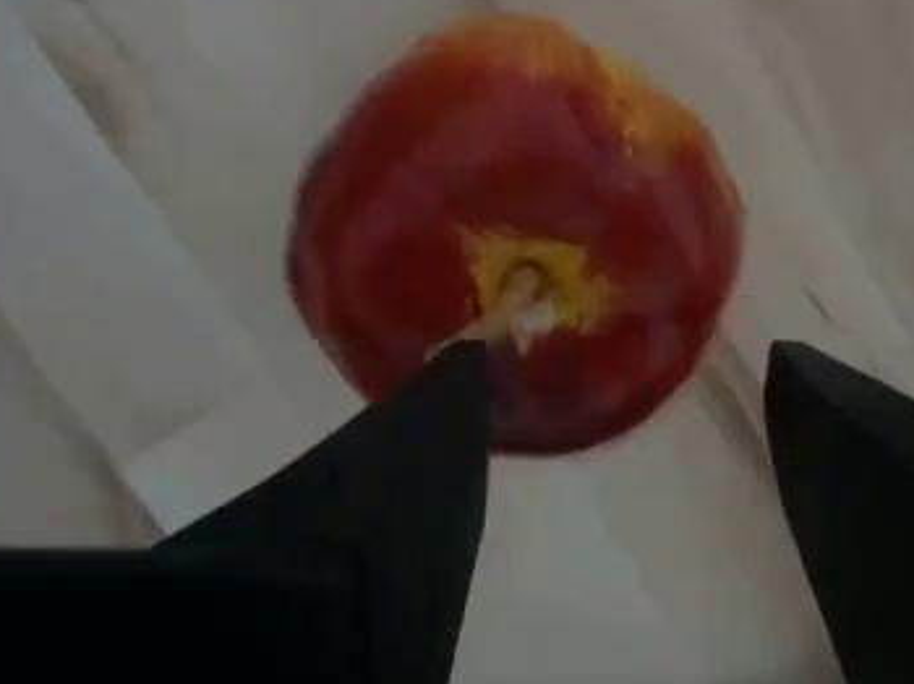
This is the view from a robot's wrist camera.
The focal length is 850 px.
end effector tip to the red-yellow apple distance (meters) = 0.029
